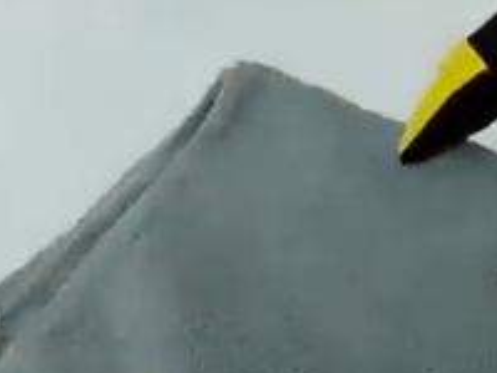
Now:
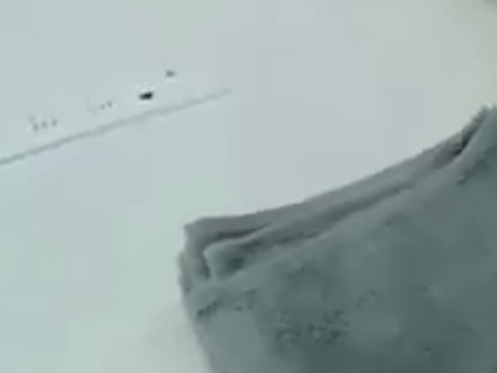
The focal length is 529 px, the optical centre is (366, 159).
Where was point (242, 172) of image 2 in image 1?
out of view
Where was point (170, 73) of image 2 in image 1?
out of view
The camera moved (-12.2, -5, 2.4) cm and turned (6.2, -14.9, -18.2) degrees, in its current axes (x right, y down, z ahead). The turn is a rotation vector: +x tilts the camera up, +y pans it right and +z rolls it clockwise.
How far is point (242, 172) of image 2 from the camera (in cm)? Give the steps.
Match in image 1: out of view, so can't triangulate
Depth by eye ~ 29.4 cm
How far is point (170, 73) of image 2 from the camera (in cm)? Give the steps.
Match in image 1: out of view, so can't triangulate
Depth by eye ~ 37.6 cm
